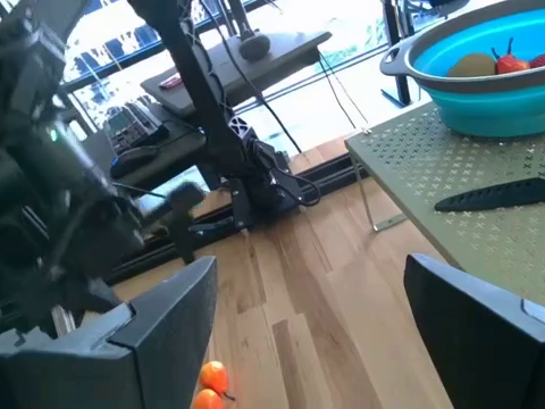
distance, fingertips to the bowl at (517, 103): 28cm.
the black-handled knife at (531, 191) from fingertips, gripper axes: 18cm to the right / 3cm down / 17cm forward.
